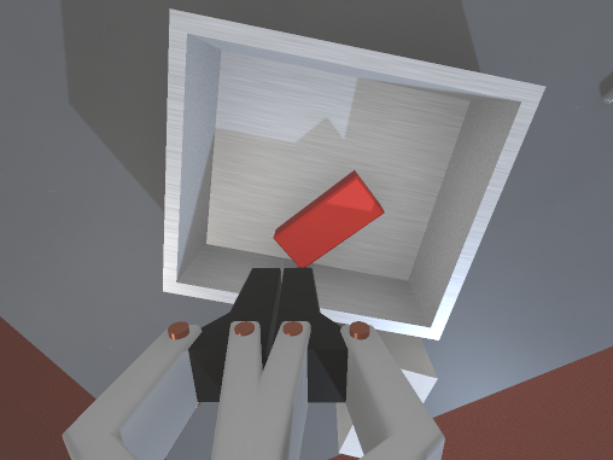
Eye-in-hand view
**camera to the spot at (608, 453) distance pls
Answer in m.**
1.404

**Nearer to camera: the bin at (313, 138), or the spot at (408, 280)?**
bin at (313, 138)

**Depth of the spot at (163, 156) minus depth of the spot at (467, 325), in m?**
-0.037

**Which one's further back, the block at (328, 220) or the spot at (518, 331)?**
spot at (518, 331)

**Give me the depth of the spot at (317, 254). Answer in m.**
0.201

